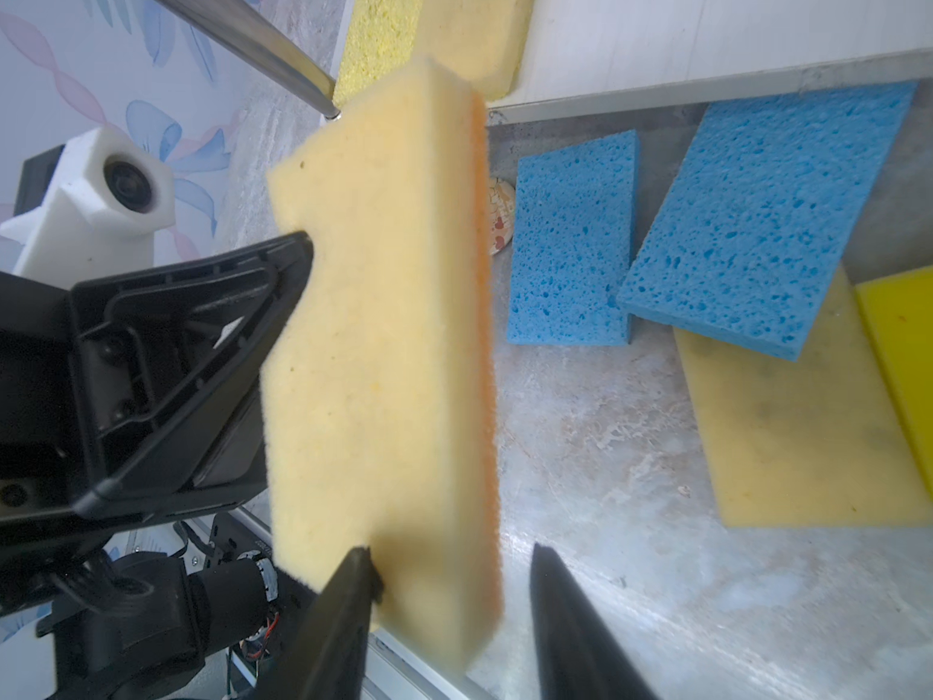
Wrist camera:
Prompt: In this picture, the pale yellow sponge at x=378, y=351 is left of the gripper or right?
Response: Left.

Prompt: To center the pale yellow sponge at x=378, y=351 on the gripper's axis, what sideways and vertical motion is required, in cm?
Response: 1.5cm left / 4.4cm up.

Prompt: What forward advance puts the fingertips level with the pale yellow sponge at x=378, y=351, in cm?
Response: Approximately 1.8cm.

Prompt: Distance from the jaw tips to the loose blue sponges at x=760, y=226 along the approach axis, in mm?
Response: Approximately 119mm.

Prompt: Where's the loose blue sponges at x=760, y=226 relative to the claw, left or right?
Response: Right.

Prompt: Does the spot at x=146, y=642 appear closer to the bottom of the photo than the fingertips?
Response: Yes.

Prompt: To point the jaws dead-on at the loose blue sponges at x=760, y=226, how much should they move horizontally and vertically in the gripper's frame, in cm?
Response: 14.1cm right / 4.8cm up.

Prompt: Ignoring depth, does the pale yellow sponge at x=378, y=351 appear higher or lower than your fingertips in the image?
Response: Higher.

